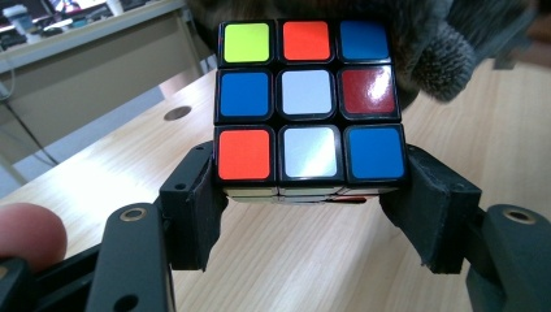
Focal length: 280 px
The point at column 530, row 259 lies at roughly 2.1 inches from the camera.
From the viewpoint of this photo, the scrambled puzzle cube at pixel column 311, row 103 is 3.5 inches away.
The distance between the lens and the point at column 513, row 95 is 12.7 inches.
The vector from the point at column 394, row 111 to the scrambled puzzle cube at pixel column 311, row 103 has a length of 1.0 inches.
